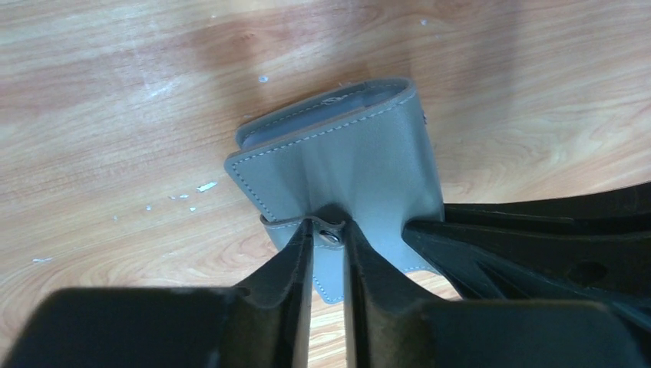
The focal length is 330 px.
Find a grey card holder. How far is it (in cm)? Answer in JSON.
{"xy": [333, 164], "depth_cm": 12.8}
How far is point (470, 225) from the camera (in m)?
0.134
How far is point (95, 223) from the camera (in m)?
0.143
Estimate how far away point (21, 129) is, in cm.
11.8
